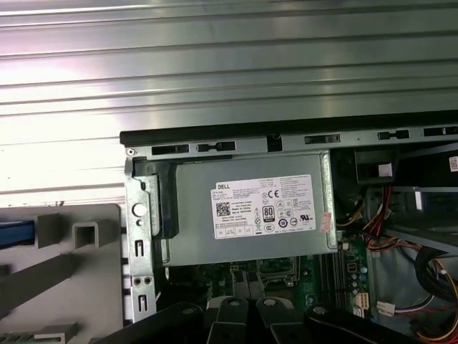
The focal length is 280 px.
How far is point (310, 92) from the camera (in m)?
0.384
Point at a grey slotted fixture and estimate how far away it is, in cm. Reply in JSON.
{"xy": [79, 243], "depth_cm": 32.8}
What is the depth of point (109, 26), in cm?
38.0
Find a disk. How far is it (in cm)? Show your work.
Pixel: (13, 233)
Opposite edges: (16, 221), (18, 245)
Size in pixels = √((18 − 16)² + (245 − 221)²) = 24 px
True size ≈ 2.5 cm
Distance = focal length × true size / size in pixels = 280 × 2.5 / 24 = 29.2 cm
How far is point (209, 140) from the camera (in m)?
0.206
